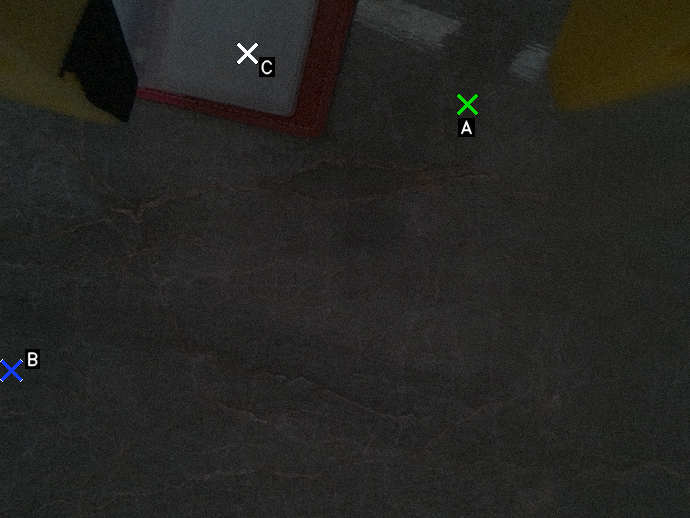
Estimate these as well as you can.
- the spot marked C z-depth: 0.173 m
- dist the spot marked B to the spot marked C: 0.173 m
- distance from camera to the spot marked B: 0.187 m
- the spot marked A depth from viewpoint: 0.171 m
